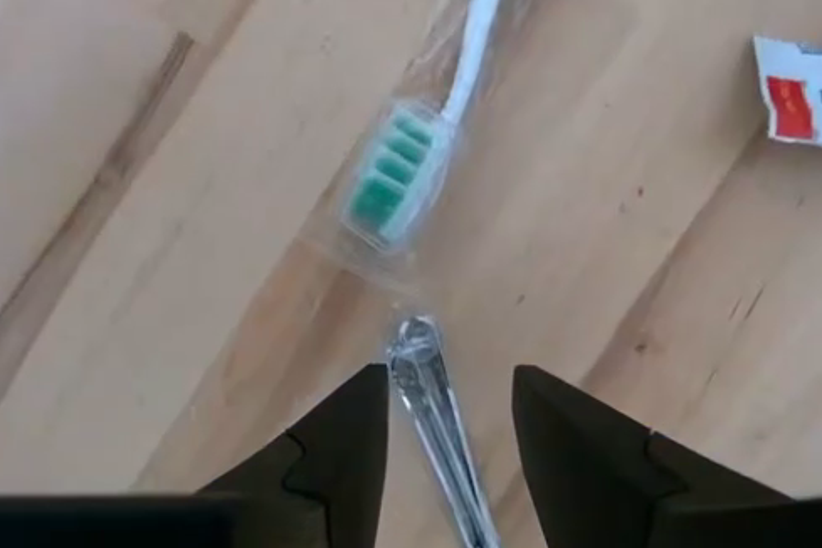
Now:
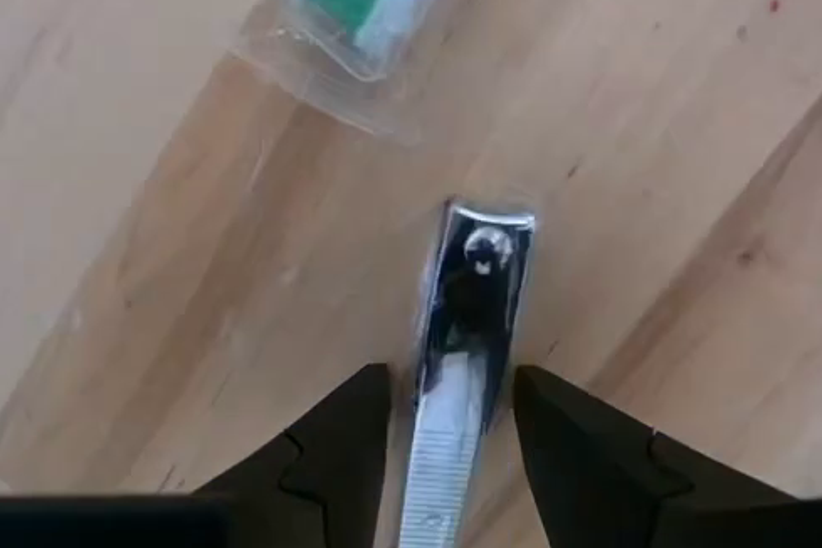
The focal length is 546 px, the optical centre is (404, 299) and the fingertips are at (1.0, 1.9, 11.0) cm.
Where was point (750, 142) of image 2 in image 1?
[634, 274]
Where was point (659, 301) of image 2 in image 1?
[586, 378]
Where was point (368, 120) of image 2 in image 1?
[386, 277]
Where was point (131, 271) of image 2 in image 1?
[231, 378]
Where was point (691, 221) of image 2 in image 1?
[602, 325]
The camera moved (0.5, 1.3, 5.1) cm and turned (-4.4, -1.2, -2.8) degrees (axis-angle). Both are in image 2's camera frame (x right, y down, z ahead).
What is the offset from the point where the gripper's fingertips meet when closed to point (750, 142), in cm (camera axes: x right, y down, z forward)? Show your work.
Match in image 1: (634, 274)
Lens distortion: small
Corrected for the turn = (634, 274) rotated by (4.4, 1.2, 2.8) degrees = (651, 243)
Parallax in y = 243 - 142 = 101 px
Pixels from centre = 243 - 299 = -56 px
Depth = (focal length × move down - pixels from centre × move ahead) / parallax = (546 × 1.3 - (-56) × 5.1) / 101 = (709.8 - (-285.6)) / 101 = 995.4 / 101 = 9.9 cm
Right of the camera = (x - centre x) × depth / focal length = (750 - 404) × 9.9 / 546 = 6.3 cm
Down from the camera = (y - centre y) × depth / focal length = (142 - 299) × 9.9 / 546 = -2.8 cm
From the fingertips = (right, down, depth) - fingertips = (6.3, -2.8, 9.9) - (1.0, 1.9, 11.0) = (5.3, -4.7, -1.1) cm
Between the fingers? no
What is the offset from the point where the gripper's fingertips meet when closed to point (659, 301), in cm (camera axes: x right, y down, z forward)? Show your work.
Match in image 1: (586, 378)
Lens distortion: small
Corrected for the turn = (586, 378) rotated by (4.4, 1.2, 2.8) degrees = (594, 345)
Parallax in x = 594 - 659 = -65 px
Pixels from centre = 594 - 404 = 190 px
Depth = (focal length × move right - pixels from centre × move ahead) / parallax = (546 × 0.5 - 190 × 5.1) / (-65) = (273 - 969) / (-65) = -696 / (-65) = 10.7 cm
Right of the camera = (x - centre x) × depth / focal length = (659 - 404) × 10.7 / 546 = 5.0 cm
Down from the camera = (y - centre y) × depth / focal length = (301 - 299) × 10.7 / 546 = 0.0 cm
From the fingertips = (right, down, depth) - fingertips = (5.0, 0.0, 10.7) - (1.0, 1.9, 11.0) = (4.0, -1.9, -0.3) cm
Between the fingers? no
